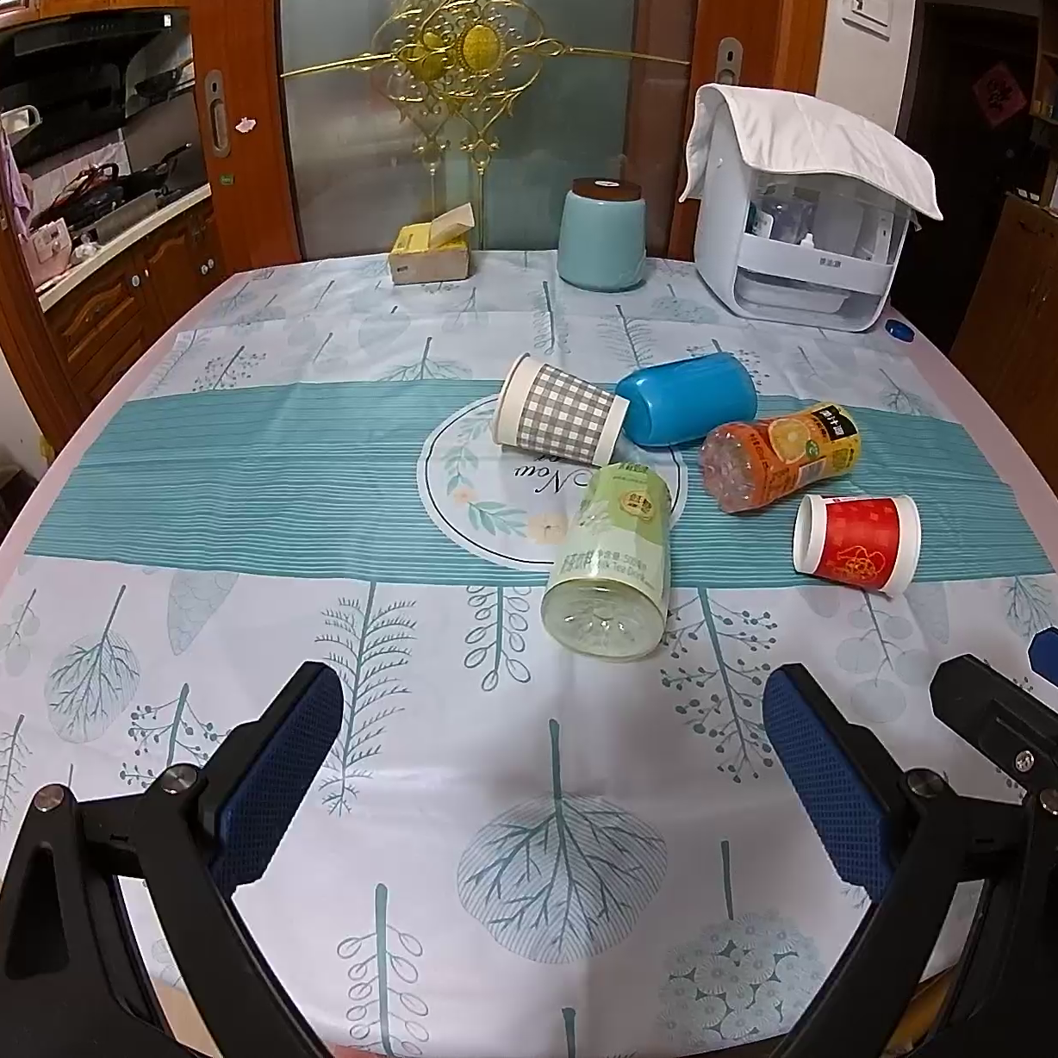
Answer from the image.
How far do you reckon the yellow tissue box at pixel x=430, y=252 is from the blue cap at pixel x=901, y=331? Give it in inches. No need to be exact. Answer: 27 in or so.
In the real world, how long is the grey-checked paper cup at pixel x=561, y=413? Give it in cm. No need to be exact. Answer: Somewhere around 9 cm.
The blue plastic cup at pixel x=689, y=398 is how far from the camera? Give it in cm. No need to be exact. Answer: 39 cm.
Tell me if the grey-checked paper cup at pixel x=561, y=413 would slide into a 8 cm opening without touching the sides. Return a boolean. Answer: True
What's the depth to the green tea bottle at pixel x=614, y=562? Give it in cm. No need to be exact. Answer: It's roughly 26 cm from the lens.
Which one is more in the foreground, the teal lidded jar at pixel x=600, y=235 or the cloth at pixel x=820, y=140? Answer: Going with the cloth.
